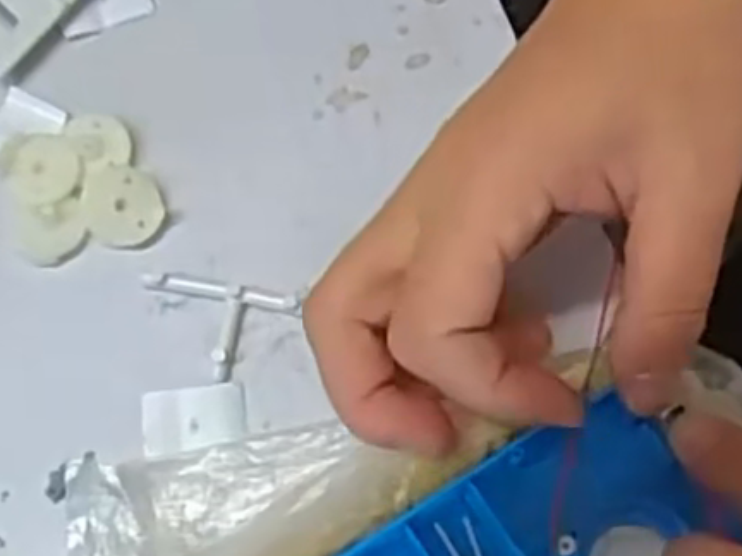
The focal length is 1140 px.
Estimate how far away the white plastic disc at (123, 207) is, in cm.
34.0
